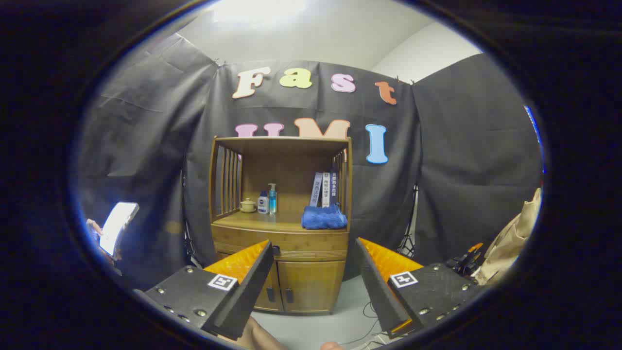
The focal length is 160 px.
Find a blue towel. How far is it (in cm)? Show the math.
Pixel: (320, 218)
Edge pixels: (302, 216), (345, 216)
Size in pixels = 345 − 302 = 43 px
Real size ≈ 16.7 cm
Distance from the camera = focal length × real size ÷ size in pixels = 160 × 16.7 ÷ 43 = 62.1 cm
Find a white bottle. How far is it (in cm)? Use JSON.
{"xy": [262, 202], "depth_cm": 82.9}
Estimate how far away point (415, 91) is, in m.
1.014
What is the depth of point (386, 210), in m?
1.002
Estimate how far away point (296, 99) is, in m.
0.932
